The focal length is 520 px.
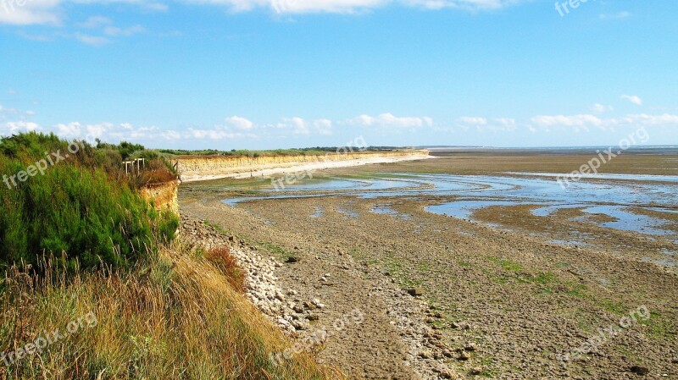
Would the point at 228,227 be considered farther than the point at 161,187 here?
Yes

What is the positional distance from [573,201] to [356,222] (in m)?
12.9

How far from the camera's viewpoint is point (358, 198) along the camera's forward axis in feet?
94.8

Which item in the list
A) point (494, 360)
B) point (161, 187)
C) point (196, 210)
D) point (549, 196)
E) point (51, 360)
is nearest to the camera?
point (51, 360)

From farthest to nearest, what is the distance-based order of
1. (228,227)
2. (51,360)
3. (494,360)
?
(228,227), (494,360), (51,360)

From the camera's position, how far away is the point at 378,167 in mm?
71188

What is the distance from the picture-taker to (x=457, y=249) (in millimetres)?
14055

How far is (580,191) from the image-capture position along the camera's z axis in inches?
1211

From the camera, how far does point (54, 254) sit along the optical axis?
6602mm

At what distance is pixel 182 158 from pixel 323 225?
33815mm

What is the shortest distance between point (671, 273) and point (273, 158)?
2280 inches

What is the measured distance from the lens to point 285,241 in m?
15.0

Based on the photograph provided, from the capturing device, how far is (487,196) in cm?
2912

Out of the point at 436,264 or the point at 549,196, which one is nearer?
the point at 436,264

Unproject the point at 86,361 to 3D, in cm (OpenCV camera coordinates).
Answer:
(-239, 163, 496)

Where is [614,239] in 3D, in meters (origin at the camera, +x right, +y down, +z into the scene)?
(8.14, 1.48, 15.45)

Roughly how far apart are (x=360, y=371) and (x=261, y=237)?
31.0 feet

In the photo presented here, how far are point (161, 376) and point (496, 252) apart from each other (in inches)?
413

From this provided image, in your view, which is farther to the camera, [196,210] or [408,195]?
[408,195]

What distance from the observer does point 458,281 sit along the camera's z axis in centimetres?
1068

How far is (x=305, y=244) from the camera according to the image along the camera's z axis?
14641 mm

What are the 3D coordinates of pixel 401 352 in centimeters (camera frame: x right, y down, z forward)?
(85, 221, 711)

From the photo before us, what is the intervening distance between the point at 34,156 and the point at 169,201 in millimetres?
5055
